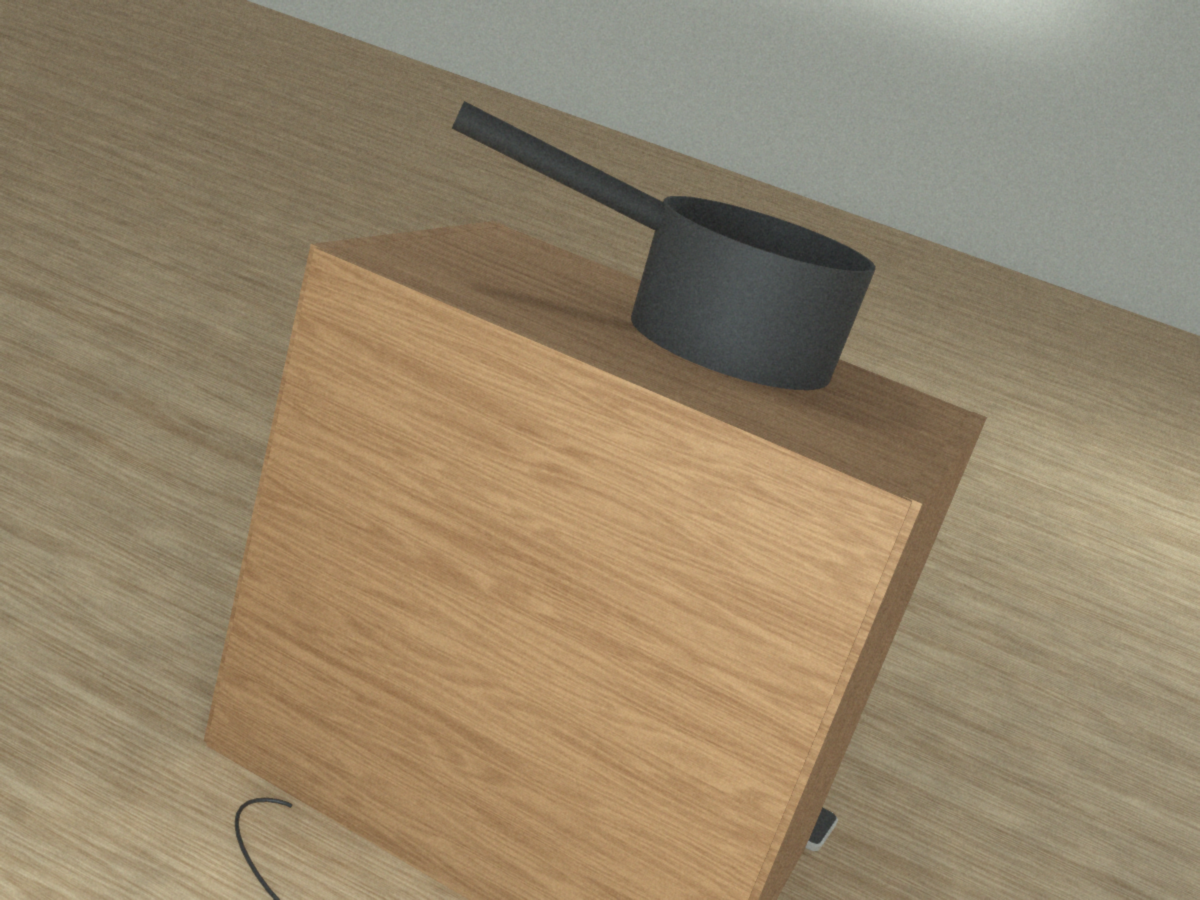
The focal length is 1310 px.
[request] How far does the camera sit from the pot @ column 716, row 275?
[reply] 37.1 in
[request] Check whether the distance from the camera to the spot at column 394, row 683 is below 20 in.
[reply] No
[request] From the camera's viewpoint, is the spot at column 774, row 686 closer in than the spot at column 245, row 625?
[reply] Yes
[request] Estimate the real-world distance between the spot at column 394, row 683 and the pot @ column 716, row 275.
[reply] 15.6 in
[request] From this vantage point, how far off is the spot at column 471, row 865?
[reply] 40.2 in
